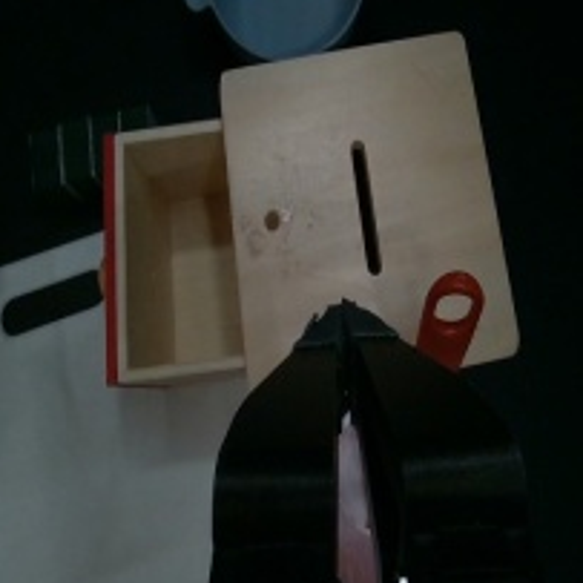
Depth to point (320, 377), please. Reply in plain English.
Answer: The distance from the camera to point (320, 377) is 9.7 centimetres.
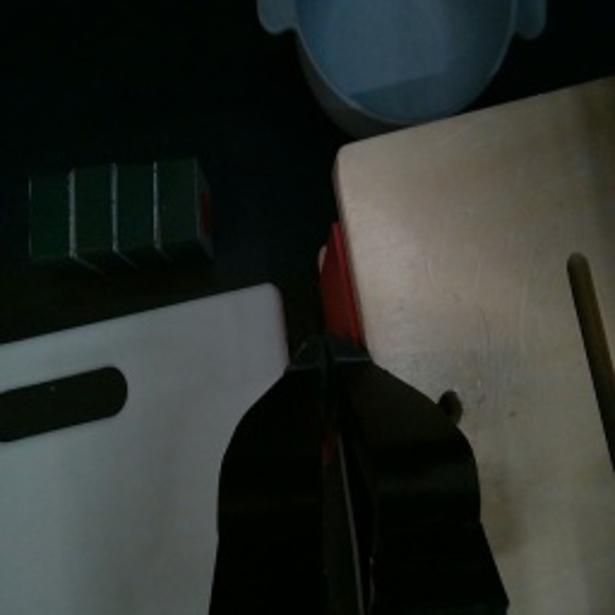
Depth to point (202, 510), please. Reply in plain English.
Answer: The distance from the camera to point (202, 510) is 22.2 centimetres.
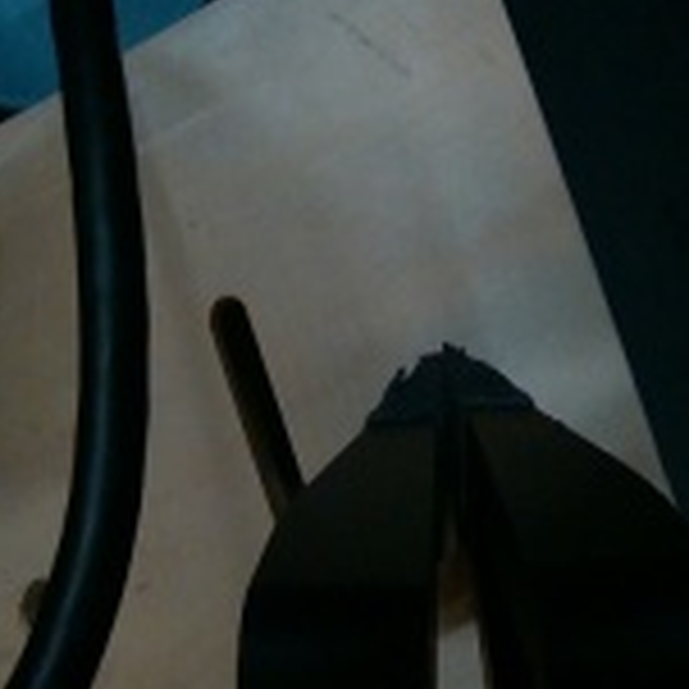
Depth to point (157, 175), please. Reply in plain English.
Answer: The distance from the camera to point (157, 175) is 15.1 centimetres.
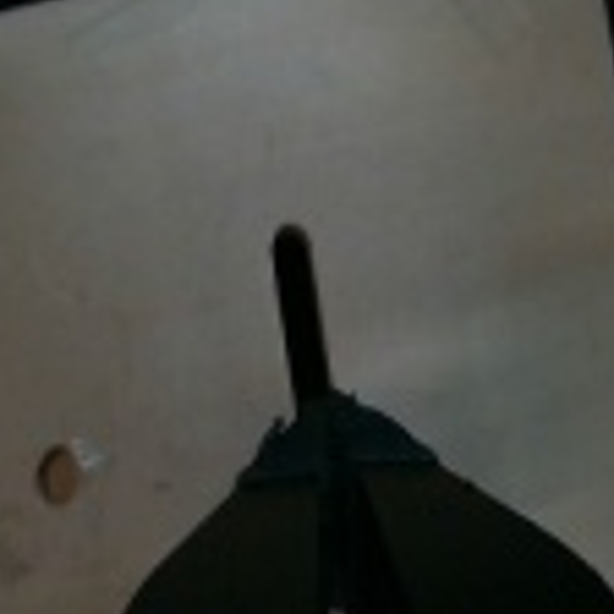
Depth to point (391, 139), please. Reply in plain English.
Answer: The distance from the camera to point (391, 139) is 18.1 centimetres.
